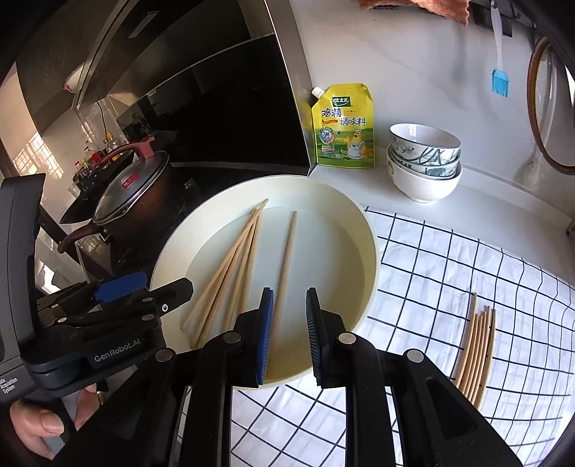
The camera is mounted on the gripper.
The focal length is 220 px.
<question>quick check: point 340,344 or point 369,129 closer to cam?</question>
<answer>Going with point 340,344.</answer>
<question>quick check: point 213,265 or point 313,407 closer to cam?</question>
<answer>Going with point 313,407.</answer>
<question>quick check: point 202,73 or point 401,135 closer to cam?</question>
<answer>Going with point 401,135.</answer>
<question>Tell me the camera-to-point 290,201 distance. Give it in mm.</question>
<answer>Approximately 342 millimeters.</answer>
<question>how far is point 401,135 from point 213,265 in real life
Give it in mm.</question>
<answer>It comes to 362 millimeters.</answer>
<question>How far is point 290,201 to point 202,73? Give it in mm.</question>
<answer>It's about 351 millimeters.</answer>
